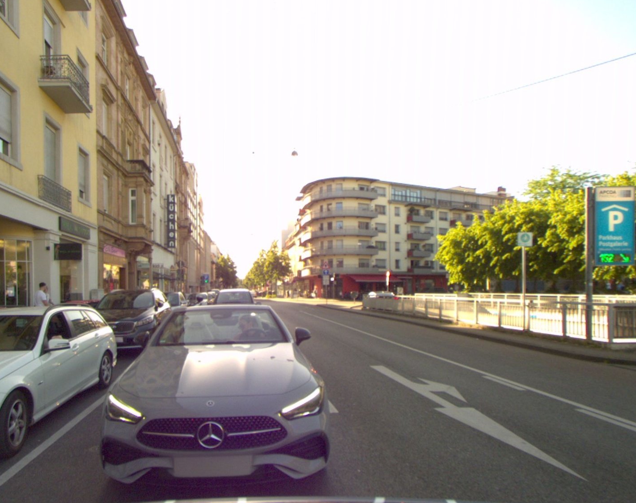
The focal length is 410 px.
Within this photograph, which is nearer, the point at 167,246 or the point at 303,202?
the point at 167,246

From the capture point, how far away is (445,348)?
39.4 feet

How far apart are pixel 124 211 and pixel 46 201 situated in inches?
387

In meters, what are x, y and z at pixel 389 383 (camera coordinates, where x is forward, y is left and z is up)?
(7.24, -1.17, -2.31)

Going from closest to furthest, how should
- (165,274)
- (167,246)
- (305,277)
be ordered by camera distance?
(165,274), (167,246), (305,277)

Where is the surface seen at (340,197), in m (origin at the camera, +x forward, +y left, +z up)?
(63.88, -2.62, 7.81)

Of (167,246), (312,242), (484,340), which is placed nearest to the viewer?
(484,340)

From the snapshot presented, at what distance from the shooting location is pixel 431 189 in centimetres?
7371

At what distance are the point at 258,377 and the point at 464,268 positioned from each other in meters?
33.7

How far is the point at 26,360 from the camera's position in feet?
15.0

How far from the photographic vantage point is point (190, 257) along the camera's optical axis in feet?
177

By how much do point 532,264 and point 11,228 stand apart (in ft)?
97.3

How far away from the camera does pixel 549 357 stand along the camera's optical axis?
11.2 m

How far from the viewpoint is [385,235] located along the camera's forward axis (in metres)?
67.3

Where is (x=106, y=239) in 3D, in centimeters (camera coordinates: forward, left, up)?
(1872, 1054, 65)

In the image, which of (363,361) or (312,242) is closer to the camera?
(363,361)

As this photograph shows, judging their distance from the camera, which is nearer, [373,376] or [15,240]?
[373,376]

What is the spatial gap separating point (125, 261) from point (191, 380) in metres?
21.0

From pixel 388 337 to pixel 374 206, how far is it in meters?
53.2

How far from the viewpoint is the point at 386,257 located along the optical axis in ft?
220

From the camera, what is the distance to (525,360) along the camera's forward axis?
1055cm

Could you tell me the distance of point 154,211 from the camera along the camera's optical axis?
30.1 meters

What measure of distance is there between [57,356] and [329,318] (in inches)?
728
